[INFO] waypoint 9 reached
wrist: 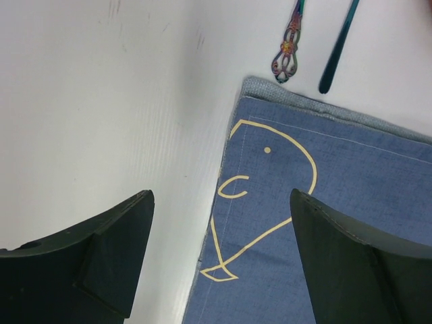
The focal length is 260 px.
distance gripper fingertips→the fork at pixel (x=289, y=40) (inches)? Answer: Close to 7.4 inches.
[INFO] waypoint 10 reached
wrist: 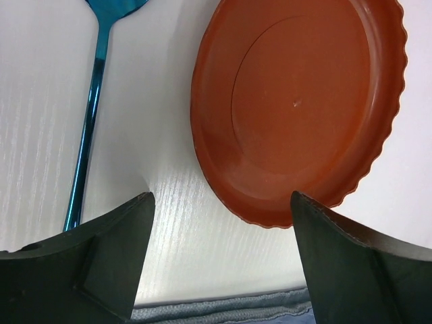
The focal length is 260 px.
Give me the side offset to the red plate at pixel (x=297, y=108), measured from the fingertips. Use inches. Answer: 2.0 inches right to line up with the red plate at pixel (x=297, y=108).
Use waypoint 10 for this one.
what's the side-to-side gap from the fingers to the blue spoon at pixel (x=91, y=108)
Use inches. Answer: Roughly 2.4 inches left.
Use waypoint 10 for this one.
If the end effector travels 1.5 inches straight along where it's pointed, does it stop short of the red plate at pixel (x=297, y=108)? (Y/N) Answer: Y
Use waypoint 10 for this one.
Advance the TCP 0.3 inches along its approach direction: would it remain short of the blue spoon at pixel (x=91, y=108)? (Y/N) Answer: Y
